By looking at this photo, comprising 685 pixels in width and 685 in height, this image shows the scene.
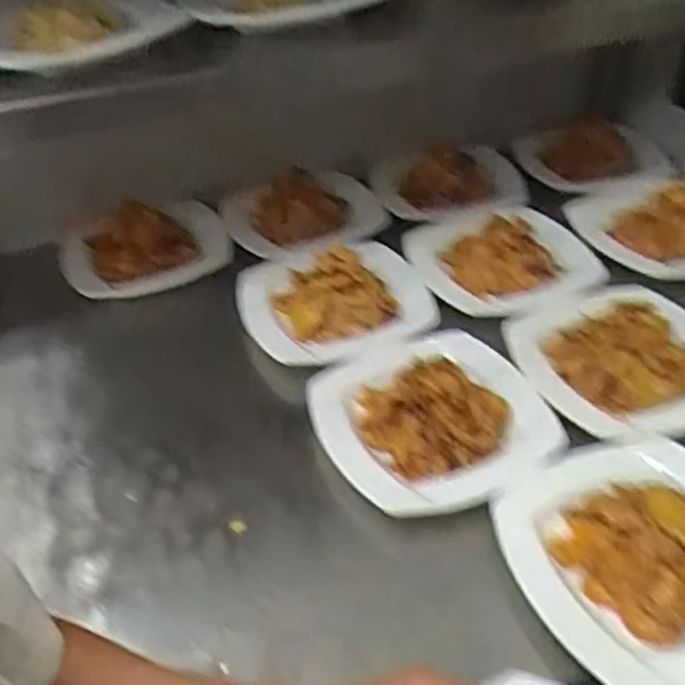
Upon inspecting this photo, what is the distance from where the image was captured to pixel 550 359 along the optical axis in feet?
2.323

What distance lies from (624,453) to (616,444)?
11 millimetres

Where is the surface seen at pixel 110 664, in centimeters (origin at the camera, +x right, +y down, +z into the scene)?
(-11.6, 16.1, 36.1)

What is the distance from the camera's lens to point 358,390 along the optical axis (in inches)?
27.29

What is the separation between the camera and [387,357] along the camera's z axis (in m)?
0.719

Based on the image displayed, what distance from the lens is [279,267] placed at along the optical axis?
0.823 metres

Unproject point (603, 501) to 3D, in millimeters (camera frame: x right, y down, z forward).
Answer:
(209, 127, 578)

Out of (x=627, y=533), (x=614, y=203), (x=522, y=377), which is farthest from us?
(x=614, y=203)

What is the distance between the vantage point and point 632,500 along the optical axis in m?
0.567

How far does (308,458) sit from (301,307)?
179 mm

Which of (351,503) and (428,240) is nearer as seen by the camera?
(351,503)

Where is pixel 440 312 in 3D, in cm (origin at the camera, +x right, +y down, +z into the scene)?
(10.3, -3.1, 76.5)

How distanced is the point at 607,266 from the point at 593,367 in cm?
18.7

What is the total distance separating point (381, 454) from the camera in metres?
0.658

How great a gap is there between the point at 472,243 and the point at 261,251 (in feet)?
0.809

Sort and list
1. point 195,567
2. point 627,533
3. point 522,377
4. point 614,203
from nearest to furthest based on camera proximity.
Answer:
1. point 627,533
2. point 195,567
3. point 522,377
4. point 614,203

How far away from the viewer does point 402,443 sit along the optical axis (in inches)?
25.52

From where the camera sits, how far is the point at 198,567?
1.958 feet

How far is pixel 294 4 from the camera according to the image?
61.0cm

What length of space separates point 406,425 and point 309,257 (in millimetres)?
243

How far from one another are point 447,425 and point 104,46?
0.440 m

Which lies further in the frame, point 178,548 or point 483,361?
point 483,361

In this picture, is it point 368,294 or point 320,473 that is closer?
point 320,473
